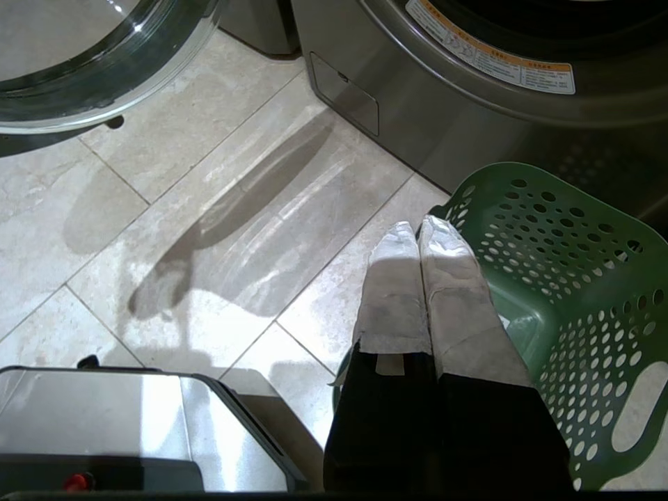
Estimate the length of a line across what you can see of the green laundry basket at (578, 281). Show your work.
Actual size ≈ 30.4 cm
Edge pixels: (515, 163), (659, 434)
Size in the image = √((659 − 515)² + (434 − 163)²) = 307 px
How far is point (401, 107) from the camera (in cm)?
71.1
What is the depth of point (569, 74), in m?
0.493
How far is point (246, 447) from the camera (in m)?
0.484
